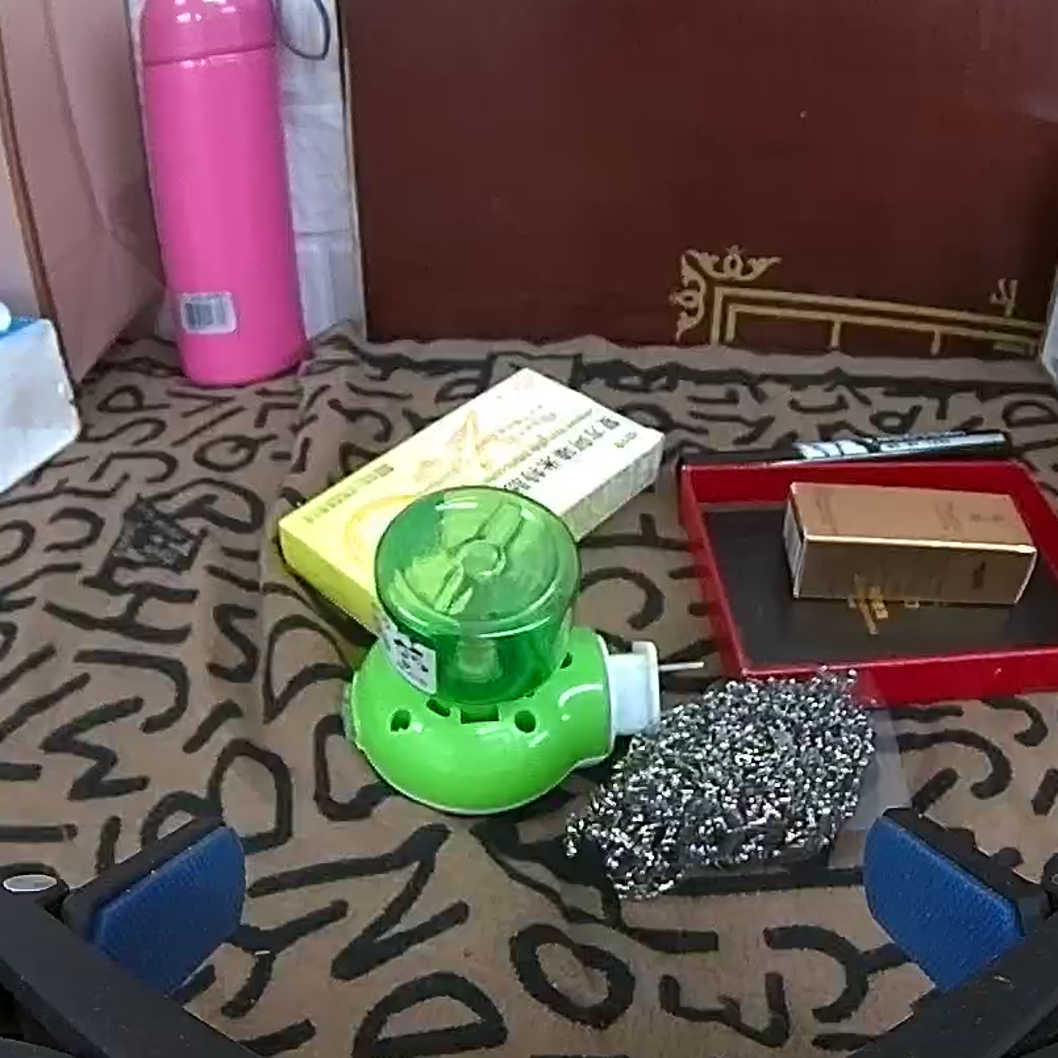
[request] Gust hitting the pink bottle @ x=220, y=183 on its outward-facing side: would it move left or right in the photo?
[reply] right
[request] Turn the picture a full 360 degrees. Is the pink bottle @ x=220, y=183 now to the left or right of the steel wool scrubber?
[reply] left
